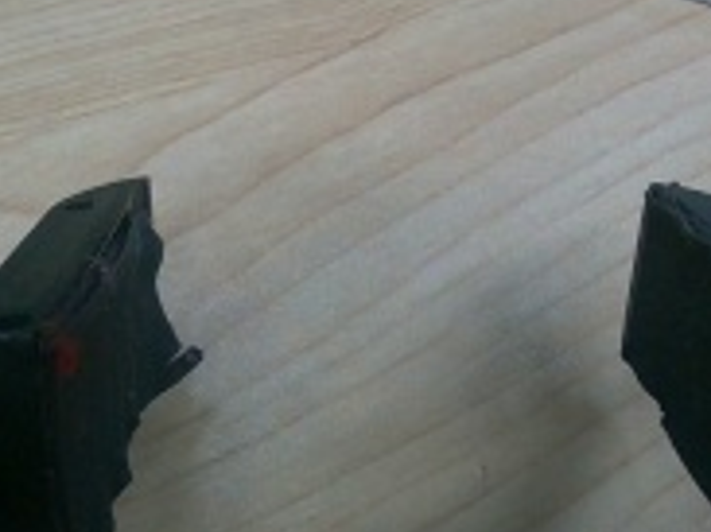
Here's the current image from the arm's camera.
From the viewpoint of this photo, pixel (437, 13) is 14.4cm away.
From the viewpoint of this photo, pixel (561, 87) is 13.9cm away.
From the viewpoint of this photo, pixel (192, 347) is 11.0cm away.
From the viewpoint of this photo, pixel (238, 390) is 10.8cm away.
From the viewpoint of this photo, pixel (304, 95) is 13.2cm away.
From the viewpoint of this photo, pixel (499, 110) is 13.5cm away.
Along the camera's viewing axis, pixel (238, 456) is 10.4cm out.
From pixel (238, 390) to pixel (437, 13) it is 7.5cm.
